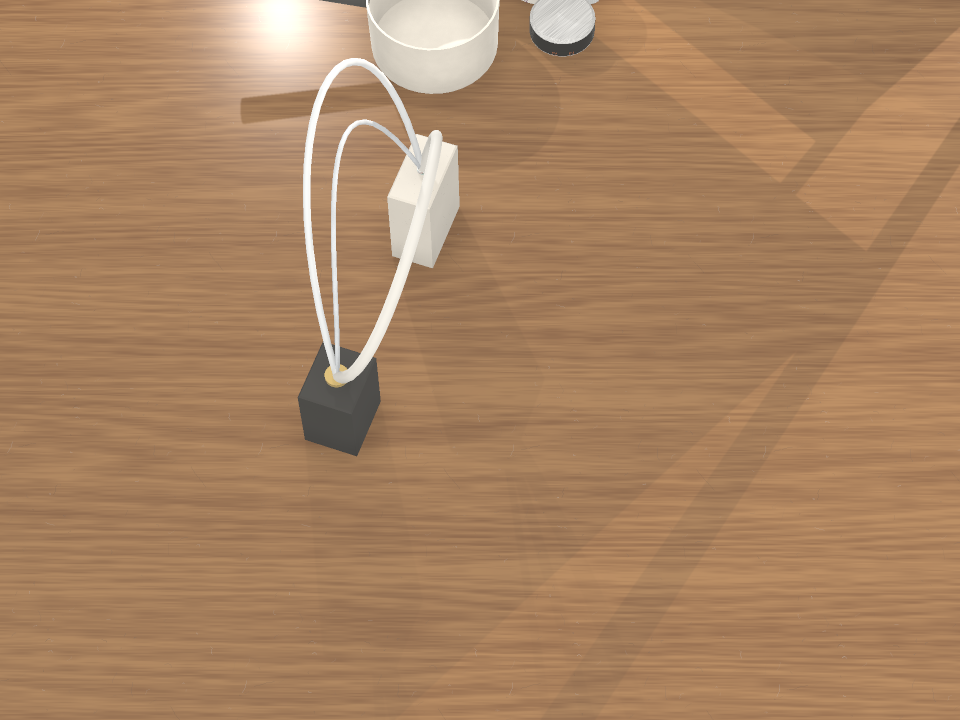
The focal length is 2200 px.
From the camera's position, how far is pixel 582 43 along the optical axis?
2.837 metres

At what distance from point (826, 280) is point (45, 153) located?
3.261ft

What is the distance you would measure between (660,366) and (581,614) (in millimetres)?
335

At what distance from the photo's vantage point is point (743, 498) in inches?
100.02

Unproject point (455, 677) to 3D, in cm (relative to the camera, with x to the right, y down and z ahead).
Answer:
(-2.7, 35.2, 243.7)

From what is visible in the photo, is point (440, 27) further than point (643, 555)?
Yes

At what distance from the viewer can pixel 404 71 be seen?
9.175 ft

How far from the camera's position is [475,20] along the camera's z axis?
287.8 cm

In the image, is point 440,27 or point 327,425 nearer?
point 327,425

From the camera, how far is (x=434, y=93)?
9.269ft

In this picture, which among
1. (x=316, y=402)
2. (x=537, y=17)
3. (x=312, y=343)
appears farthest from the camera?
(x=537, y=17)

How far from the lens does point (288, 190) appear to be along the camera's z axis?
9.039 ft

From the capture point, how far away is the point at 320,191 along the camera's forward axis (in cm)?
275.4

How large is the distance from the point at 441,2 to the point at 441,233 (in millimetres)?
379

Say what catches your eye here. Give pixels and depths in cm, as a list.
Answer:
- can [562, 26]: 283.3 cm

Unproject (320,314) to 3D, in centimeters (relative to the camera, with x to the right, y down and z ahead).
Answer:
(-17.8, -5.1, 245.0)

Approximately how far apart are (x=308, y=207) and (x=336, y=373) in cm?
20.7

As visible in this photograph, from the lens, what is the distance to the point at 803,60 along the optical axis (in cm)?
284.6
